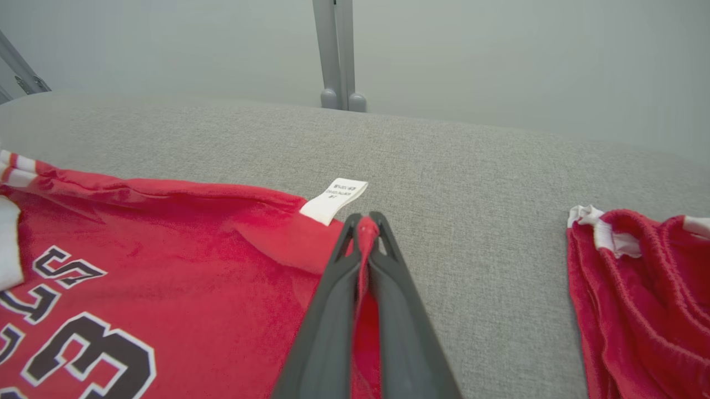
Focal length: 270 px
point (x=447, y=177) z-depth:
25 cm
nearer of point (x=117, y=83) and point (x=193, y=151):
Point (x=193, y=151)
closer: point (x=411, y=332) or point (x=123, y=245):
Point (x=411, y=332)
straight-line distance point (x=447, y=177) to point (x=383, y=173):
6 cm
camera range to point (x=383, y=173):
25 cm
point (x=462, y=158) range from camera:
27 cm
